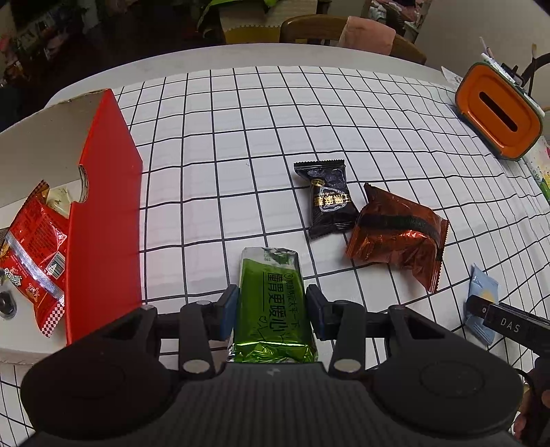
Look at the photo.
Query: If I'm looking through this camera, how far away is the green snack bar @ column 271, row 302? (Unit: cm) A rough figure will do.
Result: roughly 13 centimetres
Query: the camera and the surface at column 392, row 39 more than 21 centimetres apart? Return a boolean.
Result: true
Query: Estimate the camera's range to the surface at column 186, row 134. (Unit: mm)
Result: roughly 284 millimetres
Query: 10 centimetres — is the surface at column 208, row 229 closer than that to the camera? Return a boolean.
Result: false
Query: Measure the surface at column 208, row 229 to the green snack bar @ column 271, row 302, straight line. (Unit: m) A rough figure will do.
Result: roughly 0.12 metres
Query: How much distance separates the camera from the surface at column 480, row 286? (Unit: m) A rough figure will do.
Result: roughly 0.23 metres
